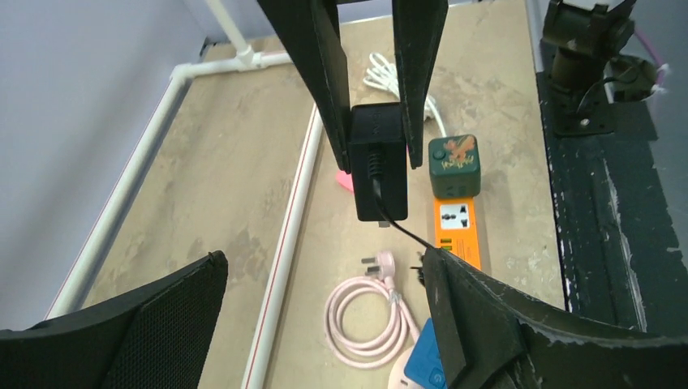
(1) Image-space vertical direction needed to move the orange power strip onto the black plug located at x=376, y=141: up or down?
1. down
2. up
Solution: 2.
(2) Is the black plug wider than what fits between fingers that open to 4 centimetres?
1. Yes
2. No
Solution: 2.
